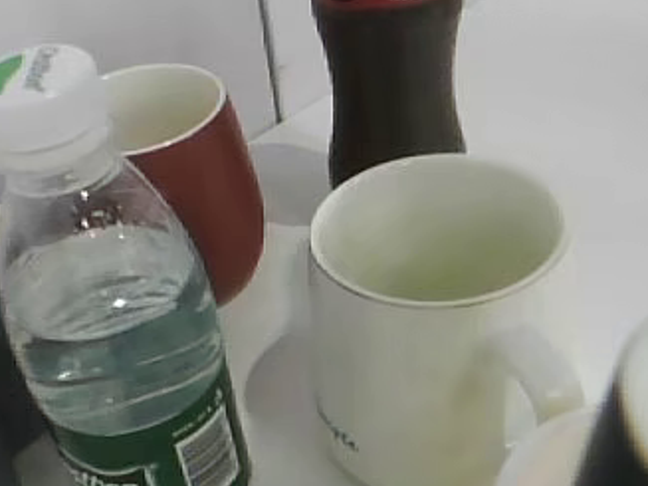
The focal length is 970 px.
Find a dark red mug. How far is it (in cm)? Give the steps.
Pixel: (177, 125)
Opposite edges: (154, 66), (235, 292)
Size in pixels = sqrt((235 - 154)**2 + (292 - 66)**2) = 240 px
Actual size ~ 10.7 cm
Distance from the camera = focal length * actual size / size in pixels = 970 * 10.7 / 240 = 43.2 cm
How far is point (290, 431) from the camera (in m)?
0.38
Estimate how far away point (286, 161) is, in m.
0.53
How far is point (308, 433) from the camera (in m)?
0.37
